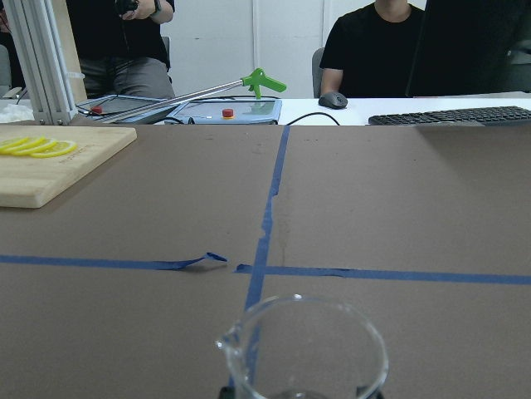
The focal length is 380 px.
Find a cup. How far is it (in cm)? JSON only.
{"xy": [295, 347], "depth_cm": 22.0}
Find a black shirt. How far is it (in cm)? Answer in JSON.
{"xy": [373, 49], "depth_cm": 153.3}
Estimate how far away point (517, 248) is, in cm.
31.8
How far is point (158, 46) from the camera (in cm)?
169.0
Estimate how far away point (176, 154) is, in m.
0.54
